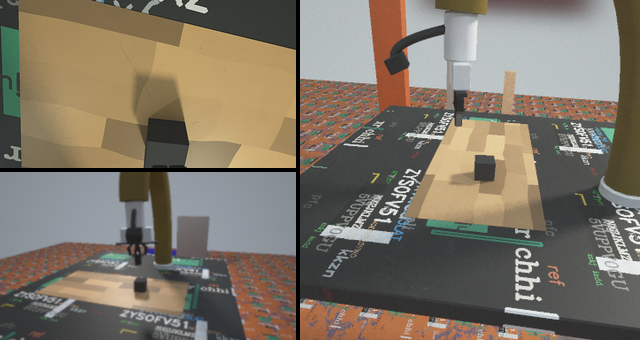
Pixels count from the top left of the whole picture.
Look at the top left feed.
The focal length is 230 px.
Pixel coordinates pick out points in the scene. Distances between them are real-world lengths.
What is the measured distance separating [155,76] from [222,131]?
94mm

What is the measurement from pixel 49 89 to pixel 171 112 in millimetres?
123

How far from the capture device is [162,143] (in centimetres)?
19.8

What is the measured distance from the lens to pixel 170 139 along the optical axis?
0.202 m

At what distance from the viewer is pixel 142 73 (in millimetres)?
213

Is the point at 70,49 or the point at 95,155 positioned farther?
the point at 95,155

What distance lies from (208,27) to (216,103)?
0.075 metres

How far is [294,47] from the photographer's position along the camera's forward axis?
19.7 centimetres

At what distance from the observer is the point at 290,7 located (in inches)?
7.27

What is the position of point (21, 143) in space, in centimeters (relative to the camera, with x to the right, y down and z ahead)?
(-14.1, 6.6, 25.2)

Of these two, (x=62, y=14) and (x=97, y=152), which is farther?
(x=97, y=152)

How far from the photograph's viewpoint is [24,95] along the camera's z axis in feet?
0.745

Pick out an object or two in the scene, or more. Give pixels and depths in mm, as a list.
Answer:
- block [165, 143]: 198 mm

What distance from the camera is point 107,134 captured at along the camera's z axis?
9.55 inches

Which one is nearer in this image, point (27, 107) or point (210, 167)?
point (27, 107)

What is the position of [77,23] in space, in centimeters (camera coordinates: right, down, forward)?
(-6.2, -5.2, 19.6)

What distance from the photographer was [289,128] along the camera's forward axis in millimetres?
230

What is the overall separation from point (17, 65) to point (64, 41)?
5.4 centimetres
